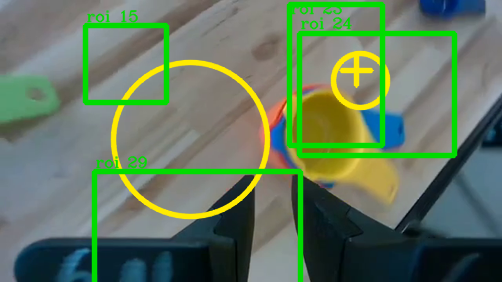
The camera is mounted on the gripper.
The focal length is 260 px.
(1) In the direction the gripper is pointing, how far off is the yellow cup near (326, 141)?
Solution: 125 millimeters
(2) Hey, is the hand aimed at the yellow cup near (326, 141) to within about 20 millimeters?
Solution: no
